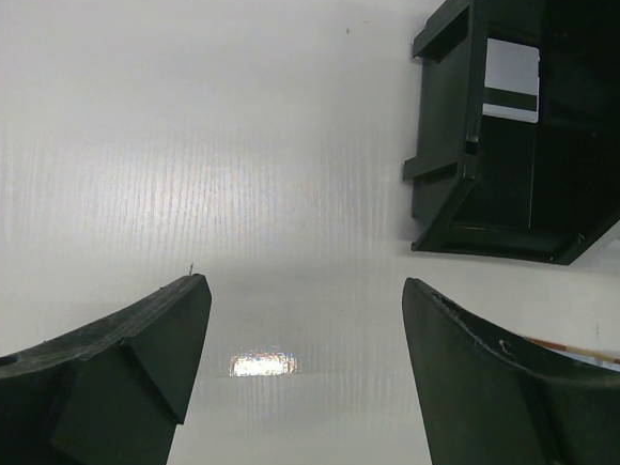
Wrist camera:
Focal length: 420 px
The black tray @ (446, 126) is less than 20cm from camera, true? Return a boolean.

False

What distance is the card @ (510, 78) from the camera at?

30.8cm.

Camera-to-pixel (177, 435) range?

25.9cm.

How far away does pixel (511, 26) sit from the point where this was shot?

29.1cm.

